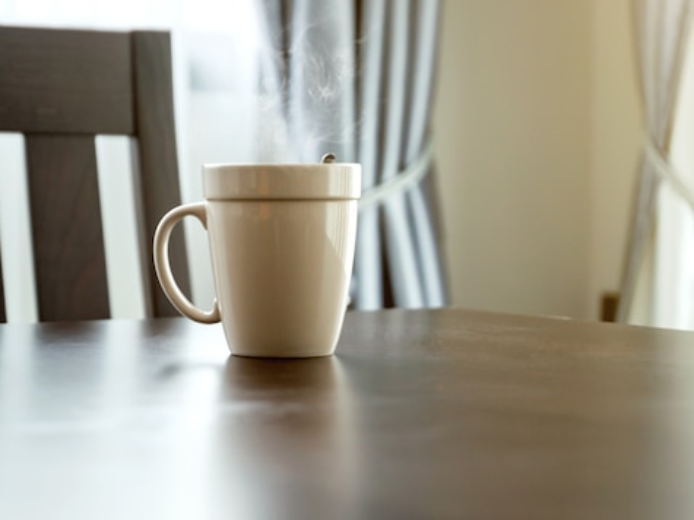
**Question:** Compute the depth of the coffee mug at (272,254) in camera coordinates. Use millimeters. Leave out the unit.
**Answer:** 975

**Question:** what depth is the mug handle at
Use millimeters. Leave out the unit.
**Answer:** 1038

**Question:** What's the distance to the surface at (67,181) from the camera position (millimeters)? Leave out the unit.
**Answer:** 1398

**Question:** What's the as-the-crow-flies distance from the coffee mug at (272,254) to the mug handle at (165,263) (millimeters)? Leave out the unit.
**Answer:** 88

